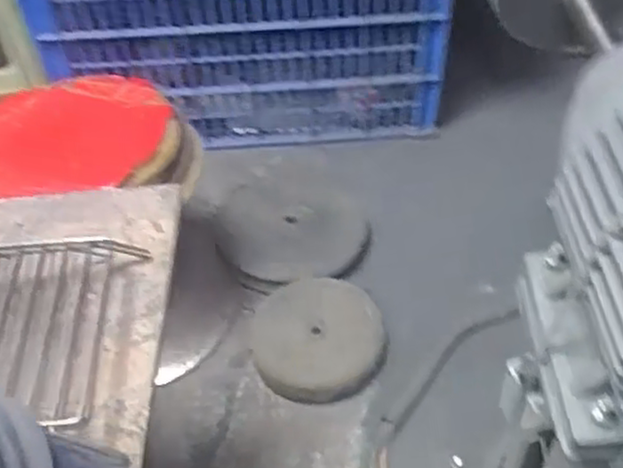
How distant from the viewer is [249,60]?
147.8 centimetres

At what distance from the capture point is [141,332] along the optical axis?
63.4 cm

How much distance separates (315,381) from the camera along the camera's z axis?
3.776 feet

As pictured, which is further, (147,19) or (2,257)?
(147,19)

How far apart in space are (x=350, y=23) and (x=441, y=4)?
18.5 cm

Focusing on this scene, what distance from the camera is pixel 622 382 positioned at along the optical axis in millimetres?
480

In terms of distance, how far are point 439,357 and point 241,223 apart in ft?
1.520

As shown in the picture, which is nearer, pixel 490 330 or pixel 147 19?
pixel 490 330

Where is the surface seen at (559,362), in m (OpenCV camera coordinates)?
(0.204, 0.105, 0.575)

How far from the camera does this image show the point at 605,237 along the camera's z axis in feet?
1.640

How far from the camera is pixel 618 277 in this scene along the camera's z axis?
1.613 feet

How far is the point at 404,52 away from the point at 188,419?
2.804ft

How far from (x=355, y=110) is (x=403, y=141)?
0.126 m

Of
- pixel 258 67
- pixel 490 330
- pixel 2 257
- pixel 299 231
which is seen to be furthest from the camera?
pixel 258 67

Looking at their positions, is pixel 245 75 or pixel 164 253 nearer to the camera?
pixel 164 253

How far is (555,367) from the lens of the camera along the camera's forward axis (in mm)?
576

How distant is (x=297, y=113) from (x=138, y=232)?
914mm

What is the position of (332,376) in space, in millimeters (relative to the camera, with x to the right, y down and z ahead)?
(34, 230, 1146)

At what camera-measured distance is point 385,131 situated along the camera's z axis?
1.601m

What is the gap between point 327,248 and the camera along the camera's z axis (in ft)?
4.276

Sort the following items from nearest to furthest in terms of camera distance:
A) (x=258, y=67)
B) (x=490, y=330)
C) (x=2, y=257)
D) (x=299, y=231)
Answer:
1. (x=2, y=257)
2. (x=490, y=330)
3. (x=299, y=231)
4. (x=258, y=67)

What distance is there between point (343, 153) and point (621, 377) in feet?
3.718

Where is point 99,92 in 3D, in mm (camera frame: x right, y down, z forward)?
(-330, -221, 1132)
